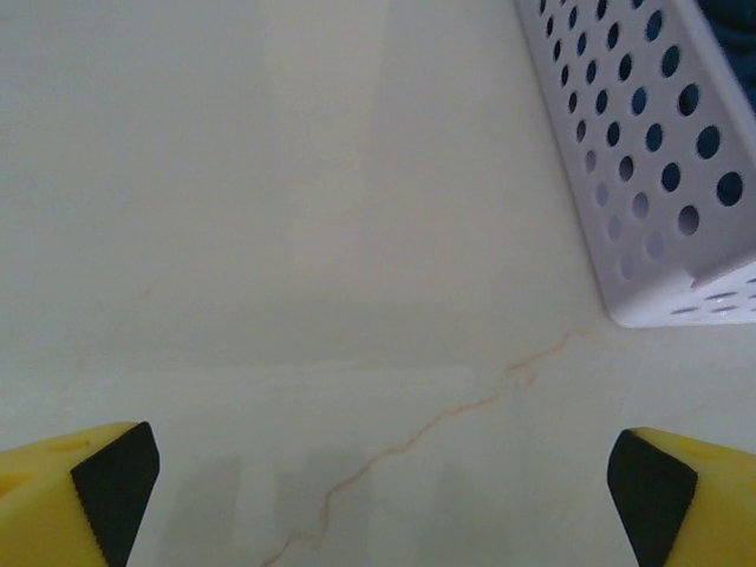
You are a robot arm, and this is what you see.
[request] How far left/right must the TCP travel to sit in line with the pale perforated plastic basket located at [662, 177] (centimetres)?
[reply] right 8.6cm
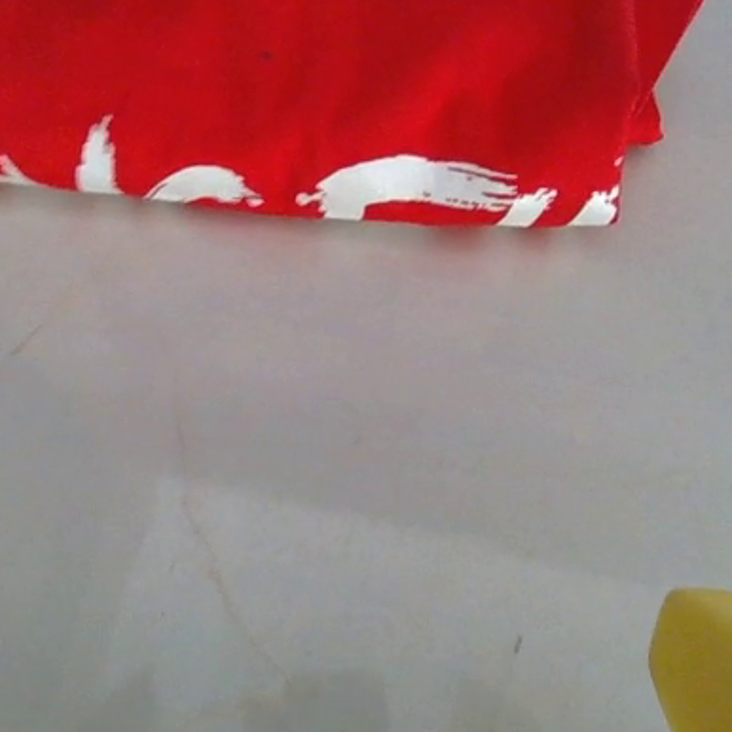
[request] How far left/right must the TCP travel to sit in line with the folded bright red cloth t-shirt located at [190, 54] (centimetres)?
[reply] left 2.2cm
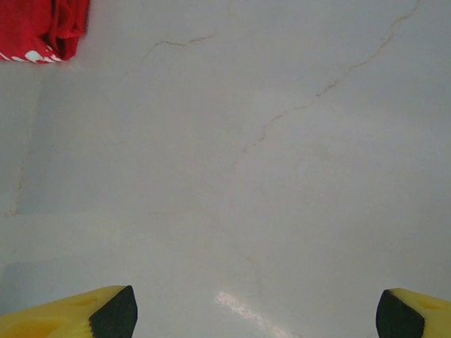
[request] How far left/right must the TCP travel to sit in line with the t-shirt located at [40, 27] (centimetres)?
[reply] left 24.0cm
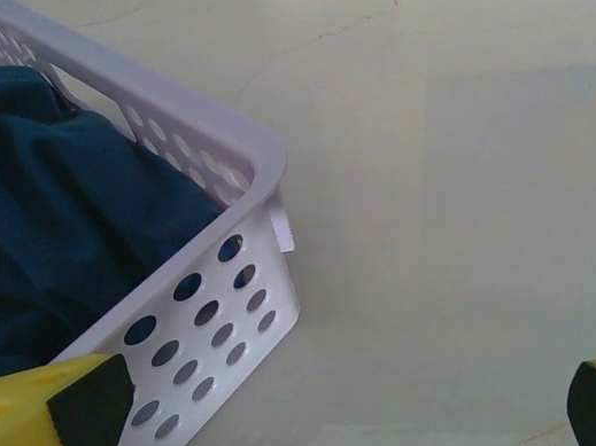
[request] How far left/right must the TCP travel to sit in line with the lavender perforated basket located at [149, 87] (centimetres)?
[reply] left 6.4cm
